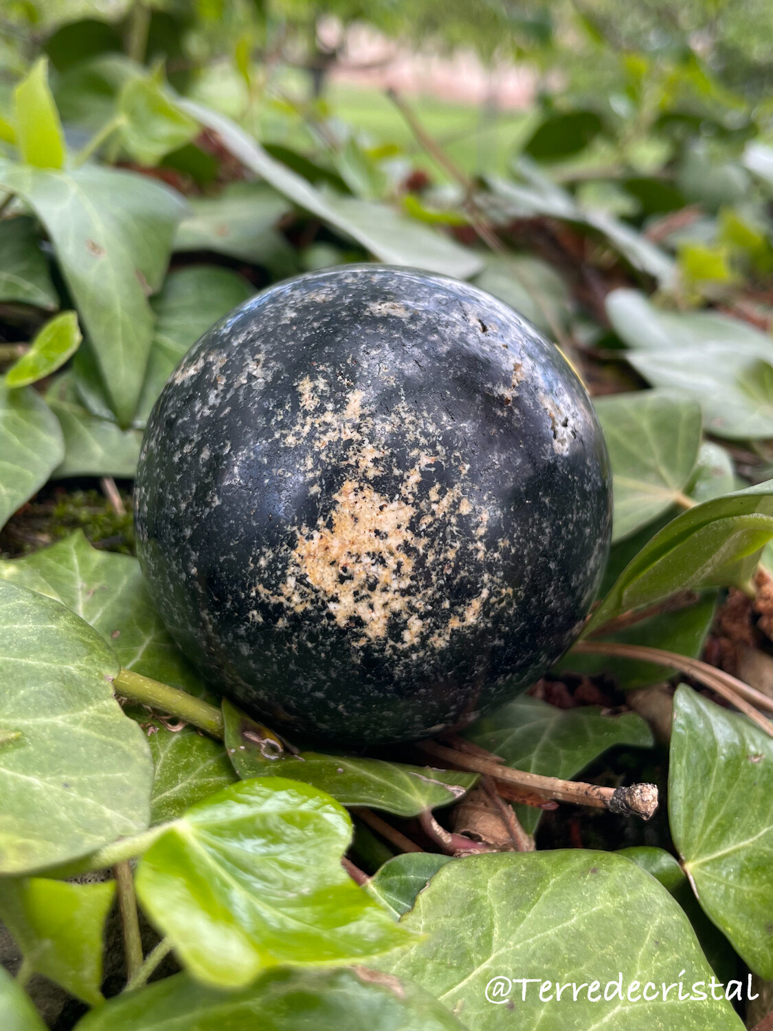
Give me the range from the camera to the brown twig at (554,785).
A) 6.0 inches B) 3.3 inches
A
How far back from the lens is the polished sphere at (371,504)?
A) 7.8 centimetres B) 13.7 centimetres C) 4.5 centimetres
B
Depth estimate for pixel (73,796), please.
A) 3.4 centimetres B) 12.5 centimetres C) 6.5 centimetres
B
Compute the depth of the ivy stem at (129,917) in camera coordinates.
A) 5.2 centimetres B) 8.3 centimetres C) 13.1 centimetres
C
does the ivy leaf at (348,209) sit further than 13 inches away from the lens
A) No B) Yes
A
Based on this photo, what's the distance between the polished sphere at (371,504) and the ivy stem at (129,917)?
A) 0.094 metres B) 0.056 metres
B
